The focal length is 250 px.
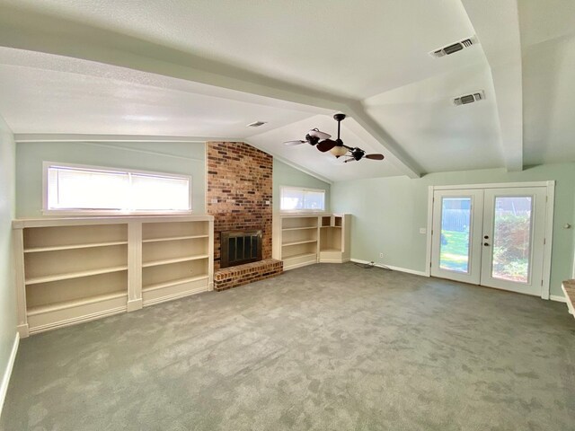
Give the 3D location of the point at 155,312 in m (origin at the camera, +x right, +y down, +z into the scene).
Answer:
(-2.02, 1.48, 3.85)

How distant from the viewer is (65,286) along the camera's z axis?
3.61 meters

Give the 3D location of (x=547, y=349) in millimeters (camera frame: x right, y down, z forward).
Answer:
(3015, 1557, 2904)

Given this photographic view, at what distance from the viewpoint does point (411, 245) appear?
20.6ft

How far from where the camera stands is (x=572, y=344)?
3.03m

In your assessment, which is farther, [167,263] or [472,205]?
[472,205]

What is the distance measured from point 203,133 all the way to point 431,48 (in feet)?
11.8

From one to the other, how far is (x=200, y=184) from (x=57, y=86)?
10.1ft

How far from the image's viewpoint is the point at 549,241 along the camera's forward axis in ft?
15.0

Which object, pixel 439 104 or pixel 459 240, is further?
pixel 459 240

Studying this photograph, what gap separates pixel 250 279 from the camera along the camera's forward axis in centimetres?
534

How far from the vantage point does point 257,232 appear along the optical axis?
589cm

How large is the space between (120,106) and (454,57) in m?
3.33

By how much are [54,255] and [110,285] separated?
33.9 inches

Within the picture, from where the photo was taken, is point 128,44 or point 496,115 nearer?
point 128,44

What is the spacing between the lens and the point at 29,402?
2059 millimetres

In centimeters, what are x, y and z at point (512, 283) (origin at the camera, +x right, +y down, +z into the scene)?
(445, 134, 496)

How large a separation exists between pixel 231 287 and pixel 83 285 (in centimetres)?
234

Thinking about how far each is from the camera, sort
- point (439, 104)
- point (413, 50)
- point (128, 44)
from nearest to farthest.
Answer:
point (128, 44), point (413, 50), point (439, 104)

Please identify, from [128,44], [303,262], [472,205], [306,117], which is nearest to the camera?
[128,44]

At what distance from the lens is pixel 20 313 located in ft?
9.97

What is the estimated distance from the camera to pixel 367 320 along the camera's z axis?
11.9 ft

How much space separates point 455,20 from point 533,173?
456 cm
